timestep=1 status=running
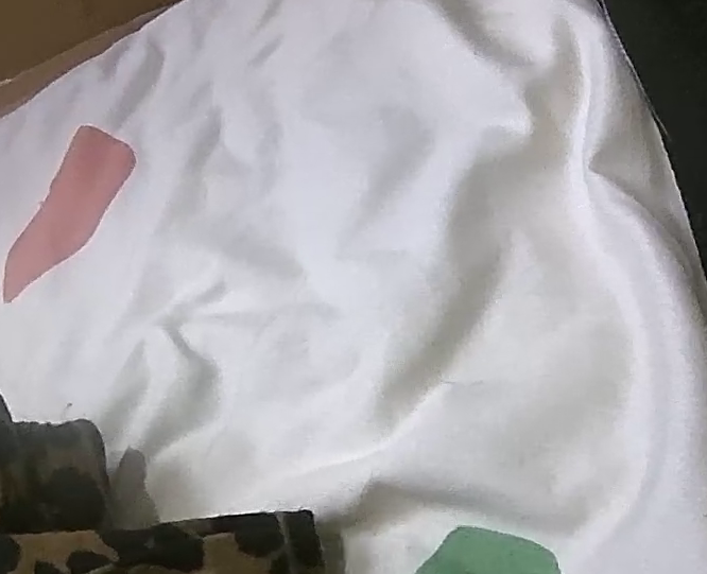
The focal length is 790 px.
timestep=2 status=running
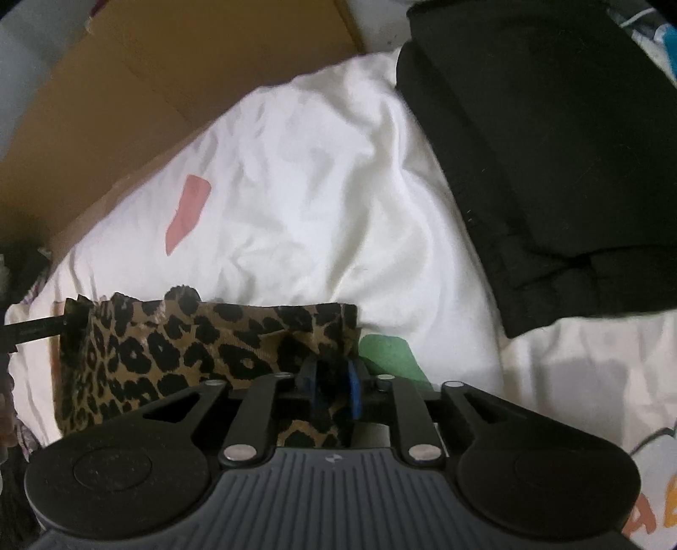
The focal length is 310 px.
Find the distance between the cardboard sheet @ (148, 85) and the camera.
approximately 0.236 meters
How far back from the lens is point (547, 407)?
approximately 0.128 meters
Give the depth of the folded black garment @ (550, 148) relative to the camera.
approximately 0.131 meters
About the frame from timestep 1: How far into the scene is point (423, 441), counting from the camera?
approximately 0.189 meters
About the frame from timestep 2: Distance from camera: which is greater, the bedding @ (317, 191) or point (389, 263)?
the bedding @ (317, 191)
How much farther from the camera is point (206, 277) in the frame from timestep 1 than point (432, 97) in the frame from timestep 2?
0.074 meters
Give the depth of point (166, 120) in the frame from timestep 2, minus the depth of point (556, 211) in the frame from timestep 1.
0.078 meters
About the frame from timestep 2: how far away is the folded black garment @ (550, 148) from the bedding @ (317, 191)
approximately 0.150 meters
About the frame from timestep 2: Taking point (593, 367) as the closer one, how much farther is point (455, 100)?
approximately 0.043 meters
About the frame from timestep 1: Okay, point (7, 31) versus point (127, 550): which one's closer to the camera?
point (127, 550)
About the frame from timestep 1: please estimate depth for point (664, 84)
approximately 0.210 meters
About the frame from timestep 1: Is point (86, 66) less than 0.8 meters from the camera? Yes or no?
yes
